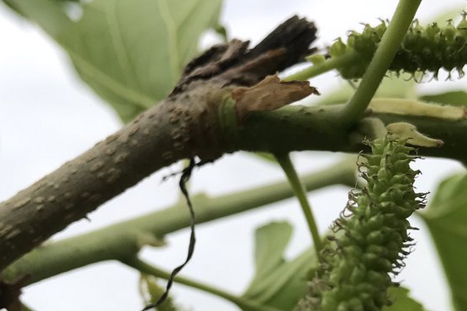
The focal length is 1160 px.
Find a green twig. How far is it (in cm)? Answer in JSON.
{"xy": [164, 224], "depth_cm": 20.5}
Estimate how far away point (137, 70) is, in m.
0.260
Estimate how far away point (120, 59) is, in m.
0.261
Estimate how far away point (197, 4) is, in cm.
26.3
